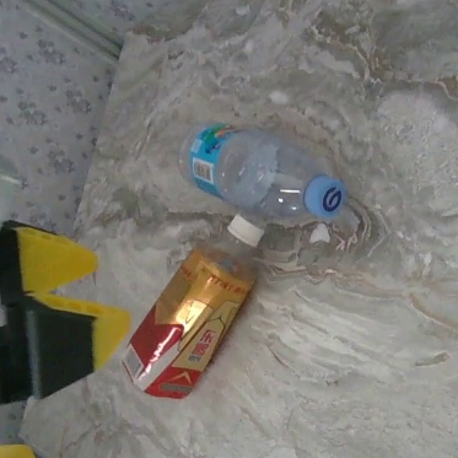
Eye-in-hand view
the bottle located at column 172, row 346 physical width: 2.6 inches
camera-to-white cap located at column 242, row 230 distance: 16.5 inches
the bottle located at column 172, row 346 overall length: 7.0 inches
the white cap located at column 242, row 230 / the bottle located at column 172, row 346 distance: 4.7 inches
